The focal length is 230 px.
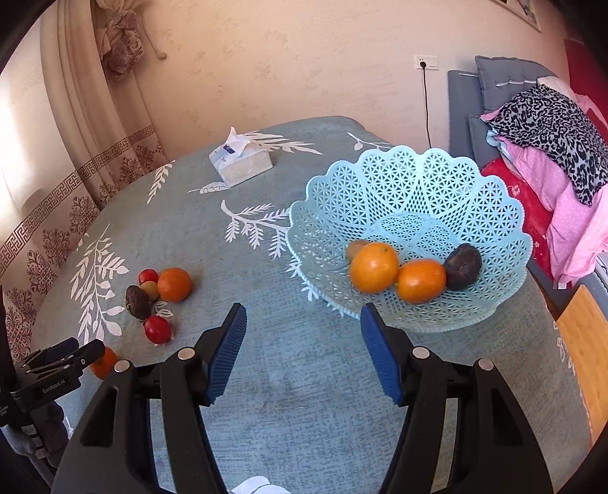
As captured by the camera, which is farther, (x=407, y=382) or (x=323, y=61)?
(x=323, y=61)

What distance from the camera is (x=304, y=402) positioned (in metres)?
0.137

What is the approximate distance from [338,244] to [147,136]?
3.889 ft

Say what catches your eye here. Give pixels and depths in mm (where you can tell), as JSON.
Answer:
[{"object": "avocado", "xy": [462, 266], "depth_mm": 145}, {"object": "small yellowish fruit", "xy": [356, 248]}, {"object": "light blue lattice basket", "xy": [418, 194], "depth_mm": 242}]

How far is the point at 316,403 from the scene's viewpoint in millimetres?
134

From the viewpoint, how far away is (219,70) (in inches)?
32.53

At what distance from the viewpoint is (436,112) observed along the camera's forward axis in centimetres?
108.3

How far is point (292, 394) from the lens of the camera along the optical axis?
14.3 cm

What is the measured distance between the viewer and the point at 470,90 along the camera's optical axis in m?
0.877

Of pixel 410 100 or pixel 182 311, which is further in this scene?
pixel 410 100

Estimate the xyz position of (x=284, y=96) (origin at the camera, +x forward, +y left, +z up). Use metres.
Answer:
(0.970, 0.083, 0.748)

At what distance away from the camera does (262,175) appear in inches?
15.33

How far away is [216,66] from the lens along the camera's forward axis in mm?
806

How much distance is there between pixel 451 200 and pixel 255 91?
1080 millimetres

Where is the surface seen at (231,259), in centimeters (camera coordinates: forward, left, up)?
(26.0, 7.9, -1.1)

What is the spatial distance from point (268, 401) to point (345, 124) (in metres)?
0.548

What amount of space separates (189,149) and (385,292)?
48.33 inches

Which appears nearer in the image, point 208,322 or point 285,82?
point 208,322
